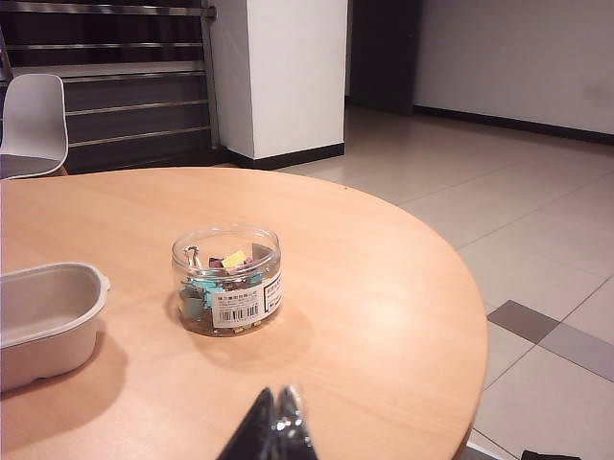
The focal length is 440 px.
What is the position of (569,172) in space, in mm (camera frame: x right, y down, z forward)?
(1928, -426, 3294)

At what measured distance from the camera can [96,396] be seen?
12.52 inches

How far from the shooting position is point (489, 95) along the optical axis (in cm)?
471.9

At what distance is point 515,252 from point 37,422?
215.4 cm

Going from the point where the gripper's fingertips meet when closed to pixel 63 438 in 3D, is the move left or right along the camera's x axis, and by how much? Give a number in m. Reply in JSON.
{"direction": "left", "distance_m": 0.153}

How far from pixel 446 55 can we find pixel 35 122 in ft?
14.230

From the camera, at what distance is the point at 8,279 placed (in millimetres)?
378

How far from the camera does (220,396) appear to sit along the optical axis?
1.045 feet

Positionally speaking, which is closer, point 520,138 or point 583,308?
point 583,308

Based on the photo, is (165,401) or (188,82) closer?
(165,401)

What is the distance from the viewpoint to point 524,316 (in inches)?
64.43

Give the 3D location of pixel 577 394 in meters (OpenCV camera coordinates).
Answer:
(0.775, 0.486, 1.282)

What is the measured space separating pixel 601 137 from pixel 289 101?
2947mm

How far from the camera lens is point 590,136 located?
4123 mm

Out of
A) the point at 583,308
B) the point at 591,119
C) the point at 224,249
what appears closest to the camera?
the point at 224,249

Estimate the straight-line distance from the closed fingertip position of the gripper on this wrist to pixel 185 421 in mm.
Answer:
236

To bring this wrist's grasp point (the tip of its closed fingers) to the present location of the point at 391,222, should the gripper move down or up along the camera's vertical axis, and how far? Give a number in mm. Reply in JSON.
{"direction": "up", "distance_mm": 45}

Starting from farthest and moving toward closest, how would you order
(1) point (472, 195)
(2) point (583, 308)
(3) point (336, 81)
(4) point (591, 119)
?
1. (4) point (591, 119)
2. (3) point (336, 81)
3. (1) point (472, 195)
4. (2) point (583, 308)

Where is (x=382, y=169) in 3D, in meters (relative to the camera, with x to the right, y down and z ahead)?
(0.541, -0.462, 3.382)

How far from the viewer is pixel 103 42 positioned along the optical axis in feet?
9.642

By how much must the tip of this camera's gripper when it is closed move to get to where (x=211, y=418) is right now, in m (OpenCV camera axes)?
(-0.060, 0.093, 0.204)

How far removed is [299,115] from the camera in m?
3.418

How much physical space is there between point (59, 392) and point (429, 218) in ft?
7.651

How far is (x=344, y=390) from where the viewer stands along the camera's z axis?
324 mm

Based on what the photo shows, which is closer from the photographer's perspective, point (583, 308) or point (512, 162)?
point (583, 308)

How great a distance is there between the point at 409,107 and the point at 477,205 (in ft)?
9.904

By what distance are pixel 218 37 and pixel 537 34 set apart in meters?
3.069
